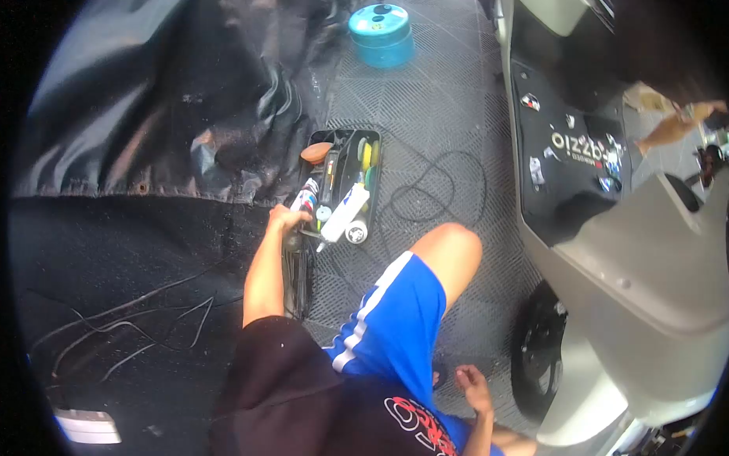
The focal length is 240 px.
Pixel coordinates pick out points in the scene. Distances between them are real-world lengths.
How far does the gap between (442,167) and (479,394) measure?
0.69 metres

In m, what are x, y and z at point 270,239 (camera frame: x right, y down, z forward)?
(-0.202, 0.023, 0.489)

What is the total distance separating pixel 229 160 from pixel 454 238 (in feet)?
1.65

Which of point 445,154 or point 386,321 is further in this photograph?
point 445,154

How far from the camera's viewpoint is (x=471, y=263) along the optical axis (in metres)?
0.41

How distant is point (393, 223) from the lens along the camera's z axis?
800 millimetres

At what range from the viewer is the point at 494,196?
72.8 cm

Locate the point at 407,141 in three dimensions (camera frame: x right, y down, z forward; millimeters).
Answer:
(150, -307, 804)

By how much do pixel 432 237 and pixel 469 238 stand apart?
0.07 m

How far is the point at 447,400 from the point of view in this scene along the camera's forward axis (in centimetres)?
71.3

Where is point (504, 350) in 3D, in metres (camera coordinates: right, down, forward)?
(0.499, 0.440, 0.681)

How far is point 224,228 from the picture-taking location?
526mm

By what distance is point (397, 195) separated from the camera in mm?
799

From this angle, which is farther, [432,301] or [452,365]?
[452,365]

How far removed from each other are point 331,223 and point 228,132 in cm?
37.1

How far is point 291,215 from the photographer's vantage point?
591 millimetres

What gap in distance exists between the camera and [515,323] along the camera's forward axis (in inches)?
26.68

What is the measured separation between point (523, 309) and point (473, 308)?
0.19 m

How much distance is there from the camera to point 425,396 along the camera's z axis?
38.5 centimetres

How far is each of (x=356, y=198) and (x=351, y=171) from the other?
136mm
